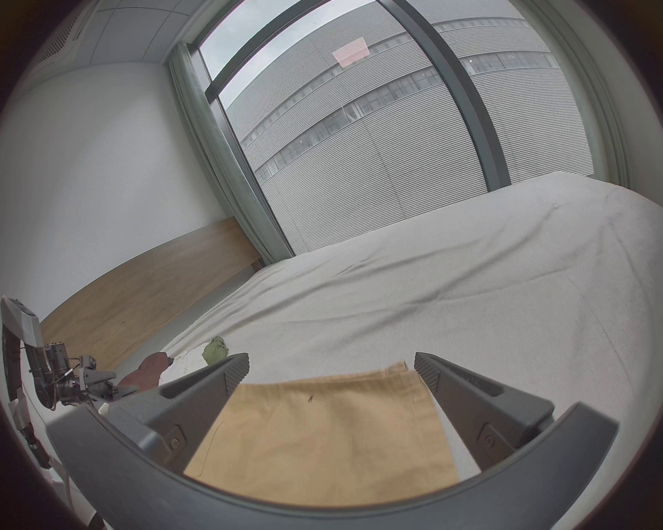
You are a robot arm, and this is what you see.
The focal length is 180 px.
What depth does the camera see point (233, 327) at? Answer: approx. 20.6 in
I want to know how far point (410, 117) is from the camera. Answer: approx. 28.2 in
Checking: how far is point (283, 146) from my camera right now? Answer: approx. 40.4 in
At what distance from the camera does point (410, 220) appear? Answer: approx. 30.0 in
